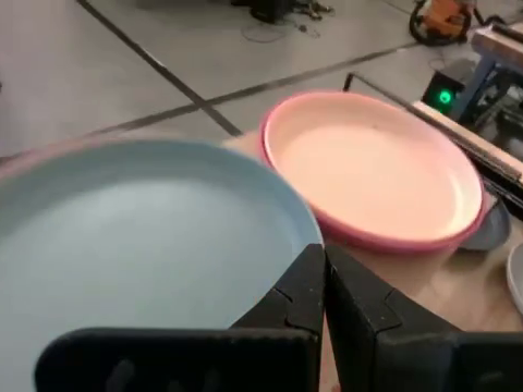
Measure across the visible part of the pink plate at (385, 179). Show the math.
True span ≈ 18.4 cm
Edges: (263, 126), (481, 219)
Apparent span = sqrt((481 - 263)^2 + (219 - 126)^2) = 237 px
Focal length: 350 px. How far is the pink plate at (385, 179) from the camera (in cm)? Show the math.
Distance = focal length * true span / apparent span = 350 * 18.4 / 237 = 27.2 cm
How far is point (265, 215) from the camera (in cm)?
20.9
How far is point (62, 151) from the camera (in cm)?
19.8
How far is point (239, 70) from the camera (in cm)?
251.7
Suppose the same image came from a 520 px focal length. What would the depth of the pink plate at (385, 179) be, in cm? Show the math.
Distance = focal length * true span / apparent span = 520 * 18.4 / 237 = 40.4 cm
